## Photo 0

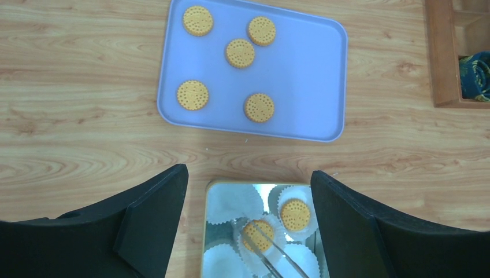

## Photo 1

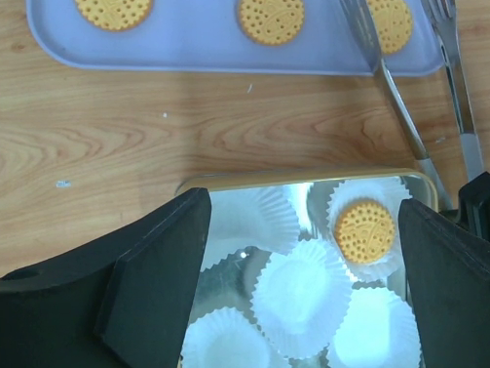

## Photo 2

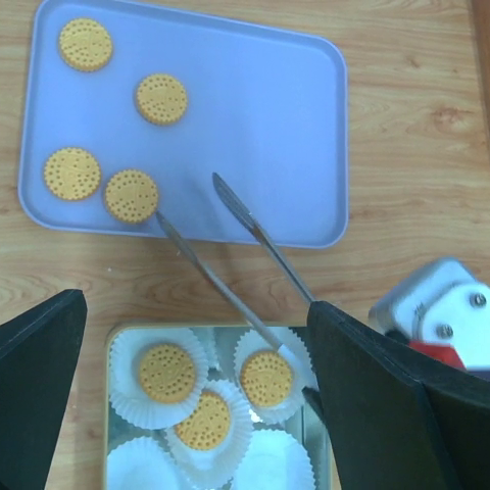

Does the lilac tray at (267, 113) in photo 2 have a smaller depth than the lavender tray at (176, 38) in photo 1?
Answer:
No
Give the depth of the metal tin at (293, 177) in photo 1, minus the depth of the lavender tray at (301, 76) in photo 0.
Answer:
-155 millimeters
